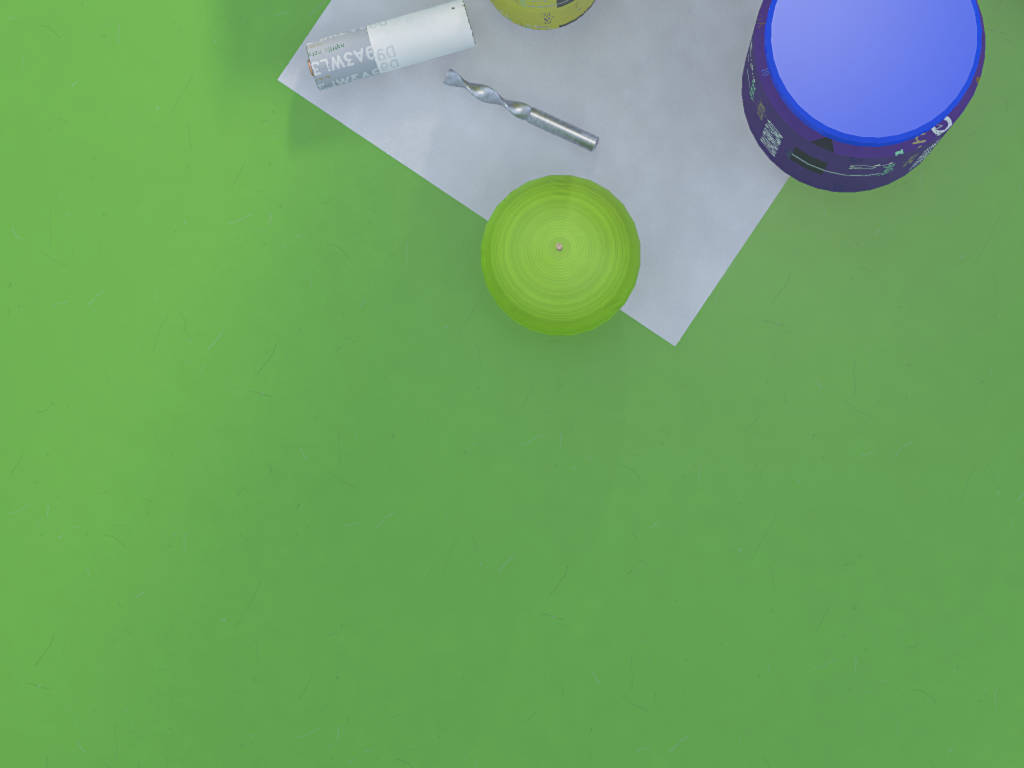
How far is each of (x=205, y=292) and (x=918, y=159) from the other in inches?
12.21

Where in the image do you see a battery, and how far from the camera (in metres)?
(390, 45), 1.306 metres

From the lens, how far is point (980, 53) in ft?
3.910

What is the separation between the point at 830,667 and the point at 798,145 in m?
0.233

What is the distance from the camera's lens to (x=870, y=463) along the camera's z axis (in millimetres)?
1312

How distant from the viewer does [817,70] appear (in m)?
1.176

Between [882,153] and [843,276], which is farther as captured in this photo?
[843,276]

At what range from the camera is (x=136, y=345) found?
52.15 inches

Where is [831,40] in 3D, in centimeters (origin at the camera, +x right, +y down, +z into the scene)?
(12.2, -13.1, 117.6)

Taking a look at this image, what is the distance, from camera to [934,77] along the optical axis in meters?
1.174

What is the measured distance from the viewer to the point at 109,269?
4.353 ft

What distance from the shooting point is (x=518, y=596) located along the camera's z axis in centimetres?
131.4

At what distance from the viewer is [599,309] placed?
1.271 meters

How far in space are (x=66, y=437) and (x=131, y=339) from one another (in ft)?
0.166

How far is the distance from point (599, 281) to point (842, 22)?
15.8cm

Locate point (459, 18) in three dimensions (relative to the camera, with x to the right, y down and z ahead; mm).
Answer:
(-22, -155, 1306)

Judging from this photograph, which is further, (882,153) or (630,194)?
(630,194)

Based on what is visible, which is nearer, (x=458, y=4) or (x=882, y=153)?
(x=882, y=153)
